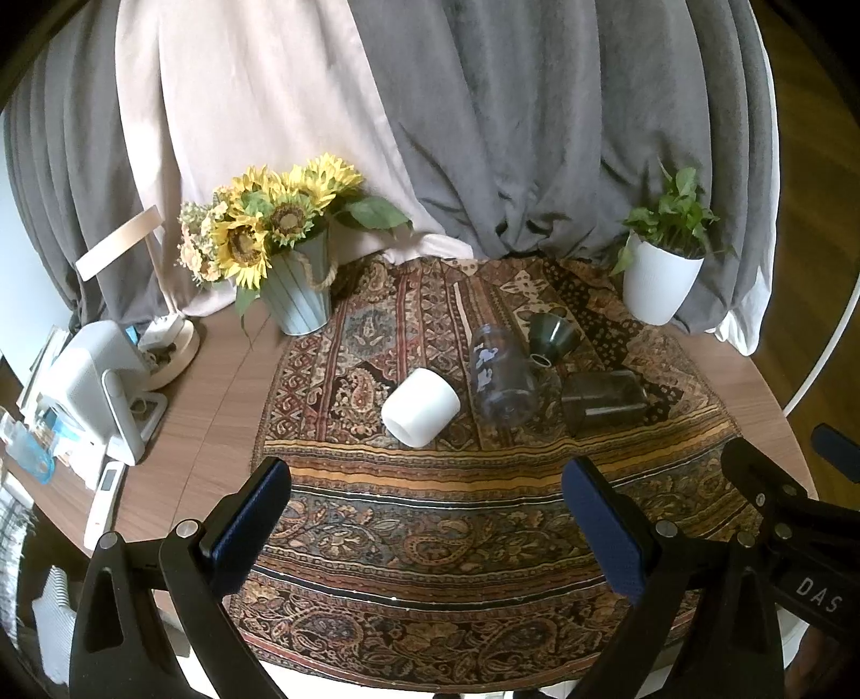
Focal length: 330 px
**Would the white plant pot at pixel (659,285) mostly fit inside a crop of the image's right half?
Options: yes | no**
yes

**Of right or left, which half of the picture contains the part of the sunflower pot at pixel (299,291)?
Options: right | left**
left

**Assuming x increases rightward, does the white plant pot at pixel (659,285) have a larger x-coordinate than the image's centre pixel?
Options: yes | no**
yes

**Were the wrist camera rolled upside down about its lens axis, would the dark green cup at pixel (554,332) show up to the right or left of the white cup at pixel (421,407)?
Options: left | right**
left

